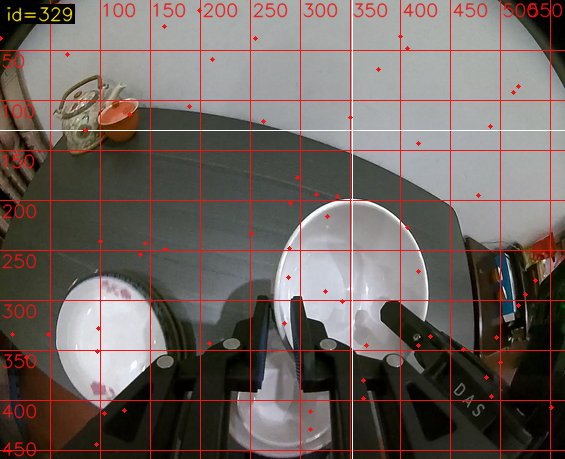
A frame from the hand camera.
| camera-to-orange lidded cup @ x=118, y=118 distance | 27 cm. |
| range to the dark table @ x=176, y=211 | 31 cm. |
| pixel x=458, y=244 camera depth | 49 cm. |
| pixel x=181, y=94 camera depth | 37 cm. |
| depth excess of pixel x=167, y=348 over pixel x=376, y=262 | 5 cm. |
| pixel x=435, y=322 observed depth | 36 cm. |
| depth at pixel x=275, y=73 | 33 cm. |
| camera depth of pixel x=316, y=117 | 41 cm. |
